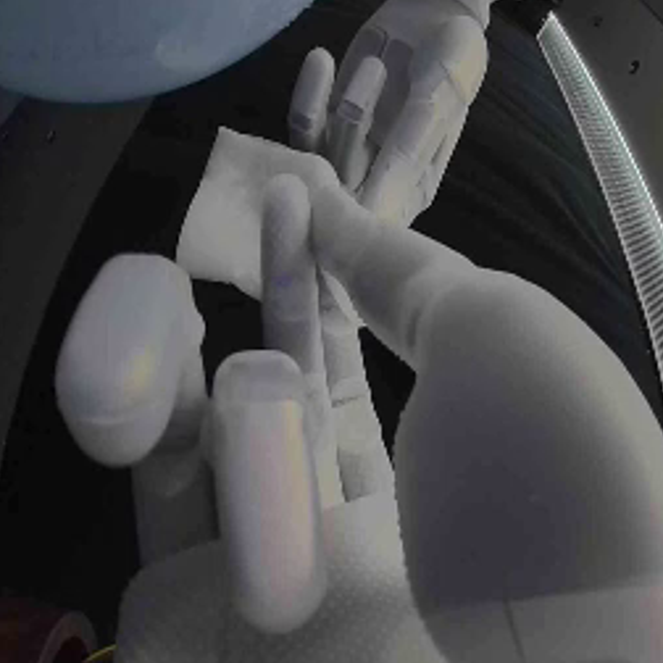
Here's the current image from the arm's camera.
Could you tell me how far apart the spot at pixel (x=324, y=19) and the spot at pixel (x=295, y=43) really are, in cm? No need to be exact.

approx. 22 centimetres

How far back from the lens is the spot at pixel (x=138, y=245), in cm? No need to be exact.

approx. 60 centimetres

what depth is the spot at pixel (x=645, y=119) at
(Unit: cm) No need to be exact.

approx. 117 centimetres

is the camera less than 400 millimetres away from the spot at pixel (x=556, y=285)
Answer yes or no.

no

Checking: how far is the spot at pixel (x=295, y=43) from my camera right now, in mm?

approx. 974 millimetres

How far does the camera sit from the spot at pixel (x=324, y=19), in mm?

approx. 1083 millimetres

